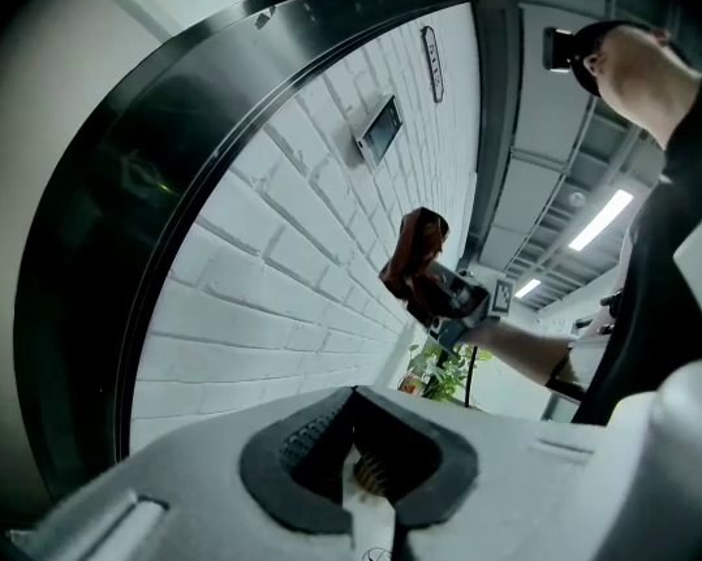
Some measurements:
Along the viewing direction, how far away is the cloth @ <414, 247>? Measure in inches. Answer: 9.7in
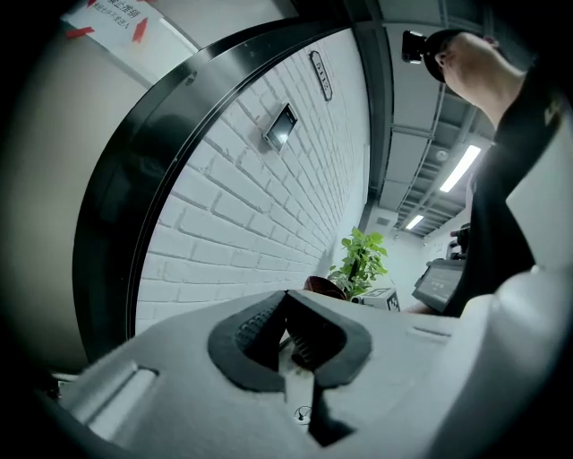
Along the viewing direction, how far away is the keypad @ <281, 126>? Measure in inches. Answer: 13.5in
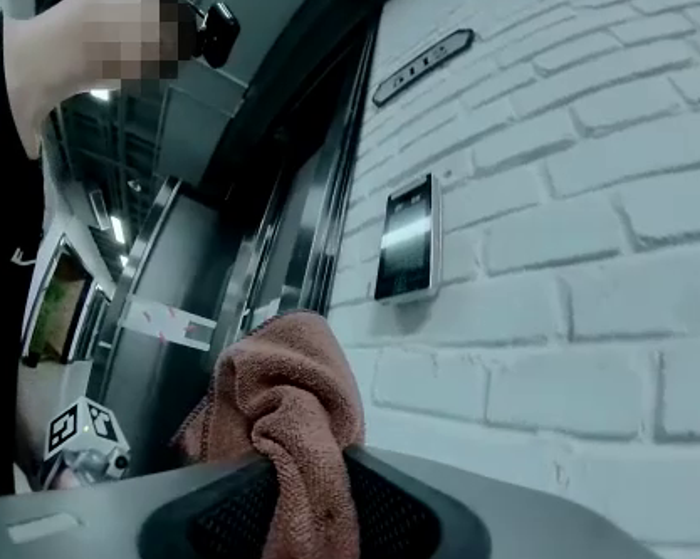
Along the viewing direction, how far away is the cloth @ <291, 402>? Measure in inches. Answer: 3.6in
